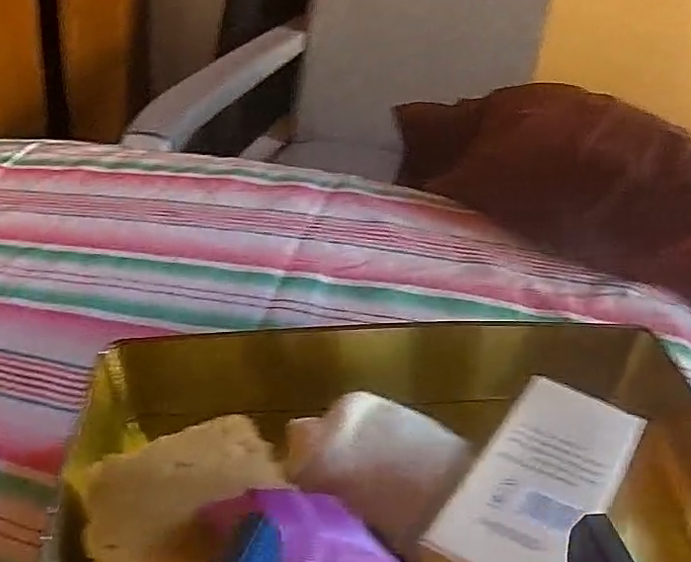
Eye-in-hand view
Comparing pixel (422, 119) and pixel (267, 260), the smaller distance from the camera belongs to pixel (267, 260).
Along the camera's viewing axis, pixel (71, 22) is 102.8 centimeters out.
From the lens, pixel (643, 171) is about 38.6 centimeters away.
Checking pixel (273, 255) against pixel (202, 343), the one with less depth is pixel (202, 343).
